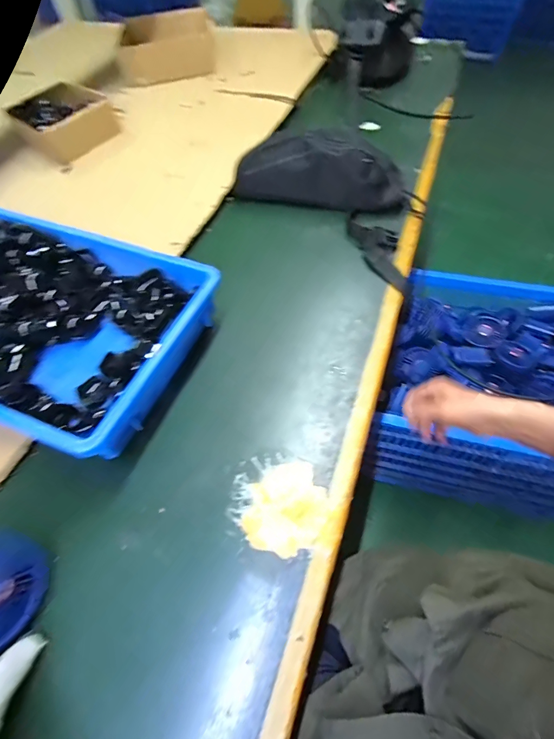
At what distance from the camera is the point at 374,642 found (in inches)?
14.00

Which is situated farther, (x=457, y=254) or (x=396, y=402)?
(x=457, y=254)

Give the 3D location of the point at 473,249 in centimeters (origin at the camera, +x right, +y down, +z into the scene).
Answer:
(97.1, -59.0, 174.1)

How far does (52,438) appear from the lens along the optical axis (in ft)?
1.032

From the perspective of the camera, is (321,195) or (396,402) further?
(396,402)

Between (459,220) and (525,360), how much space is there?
1281 mm

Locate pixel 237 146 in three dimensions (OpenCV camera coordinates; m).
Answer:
(-0.071, -0.402, 0.647)

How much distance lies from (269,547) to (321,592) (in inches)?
2.27

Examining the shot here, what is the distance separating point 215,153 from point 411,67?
615 millimetres

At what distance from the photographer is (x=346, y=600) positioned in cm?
40.8

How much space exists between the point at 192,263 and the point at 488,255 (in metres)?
1.770

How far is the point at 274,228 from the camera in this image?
0.570 metres

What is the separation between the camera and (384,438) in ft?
2.751

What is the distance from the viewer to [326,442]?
380 millimetres

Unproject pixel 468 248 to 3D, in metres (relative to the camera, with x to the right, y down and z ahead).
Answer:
(0.949, -0.599, 1.745)

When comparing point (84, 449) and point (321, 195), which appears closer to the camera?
point (84, 449)

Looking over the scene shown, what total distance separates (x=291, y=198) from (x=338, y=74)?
1.374ft

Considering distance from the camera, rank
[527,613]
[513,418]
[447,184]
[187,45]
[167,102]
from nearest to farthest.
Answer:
[527,613]
[513,418]
[167,102]
[187,45]
[447,184]

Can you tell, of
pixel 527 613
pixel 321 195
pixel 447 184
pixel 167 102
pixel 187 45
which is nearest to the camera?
pixel 527 613

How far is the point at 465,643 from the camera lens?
29.8cm

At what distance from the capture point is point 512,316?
90.7 cm

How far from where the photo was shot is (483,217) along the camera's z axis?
1.728 metres

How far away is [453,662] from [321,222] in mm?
567
